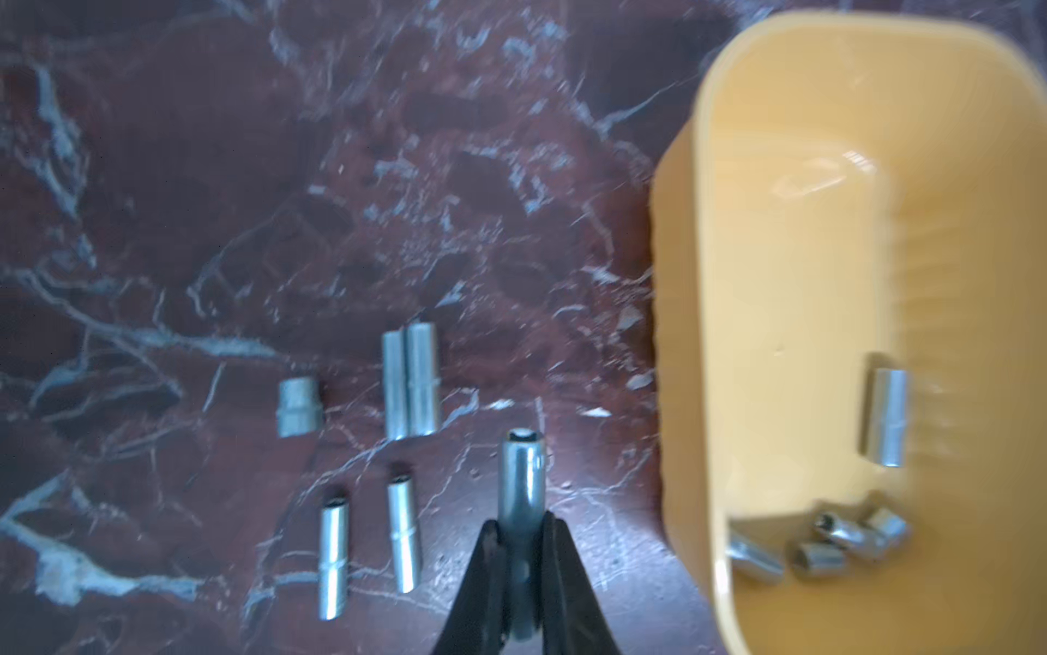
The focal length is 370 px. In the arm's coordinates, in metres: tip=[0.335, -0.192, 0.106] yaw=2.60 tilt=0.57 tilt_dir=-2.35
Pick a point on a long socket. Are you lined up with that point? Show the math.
Long socket: pixel (332, 581)
Spot straight below the gripper: (522, 533)
Offset right in the picture ≈ -0.072 m
Offset up in the picture ≈ -0.051 m
Picture right, in the arm's axes = (cos(yaw), sin(yaw)) = (cos(2.60), sin(2.60)) = (-0.857, 0.516)
Picture up, in the arm's axes = (-sin(yaw), cos(yaw)) = (-0.516, -0.857)
Move = offset right × picture right + offset up × picture up = -0.072 × (-0.857, 0.516) + (-0.051) × (-0.516, -0.857) = (0.088, 0.007) m
Goal = tip + move = (0.335, -0.192) + (0.088, 0.007) = (0.423, -0.185) m
Distance to move = √(0.088² + 0.007²) = 0.088 m
Lined up (within 0.02 m)? 0.088 ≥ 0.02, so no
